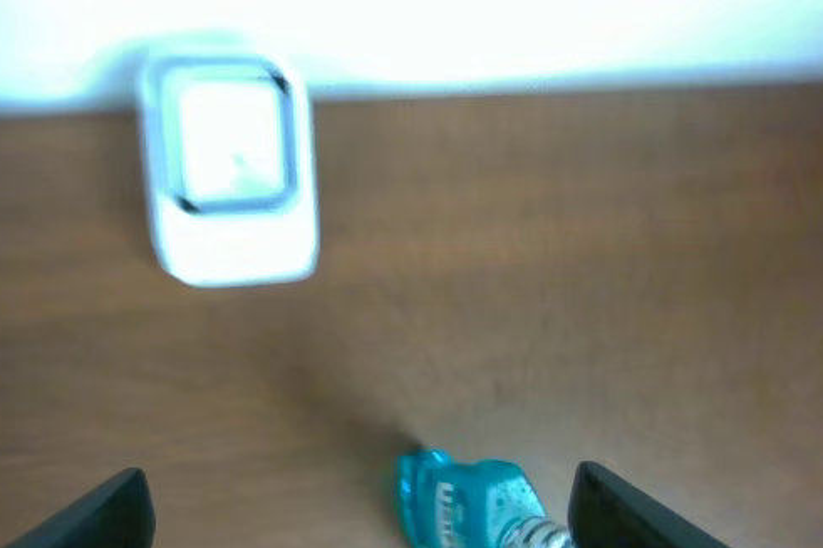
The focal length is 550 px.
Question: Is the bottle @ <488, 542> on the left or right of the gripper as seen in the photo?
Answer: right

Question: Is the bottle @ <488, 542> still farther away than 210 mm along the line the tool tip is pointing?
Answer: no

Question: How far is the bottle @ <488, 542> from the tool's pointing line, up or down, in the wrist camera image? (in millimeters) Just the number. Use signs: + is up.
Answer: -128

